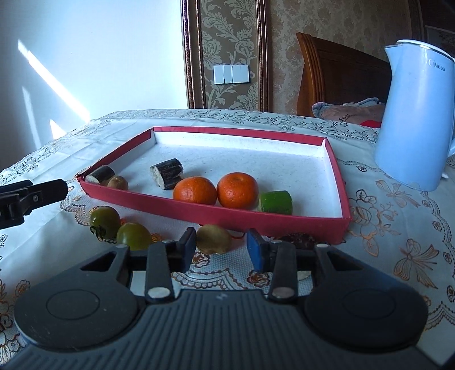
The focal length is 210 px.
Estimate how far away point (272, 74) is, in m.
1.004
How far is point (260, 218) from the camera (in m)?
0.172
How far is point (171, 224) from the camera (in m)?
0.205
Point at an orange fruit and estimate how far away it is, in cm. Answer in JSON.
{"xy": [237, 189], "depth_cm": 20.3}
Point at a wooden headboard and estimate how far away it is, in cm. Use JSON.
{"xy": [338, 73], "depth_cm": 100.7}
